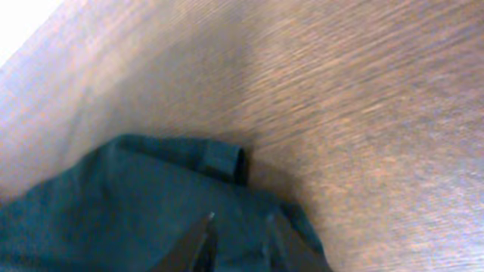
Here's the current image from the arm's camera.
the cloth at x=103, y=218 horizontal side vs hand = left
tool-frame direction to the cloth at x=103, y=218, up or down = down
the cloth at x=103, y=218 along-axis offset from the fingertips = 0.08 metres
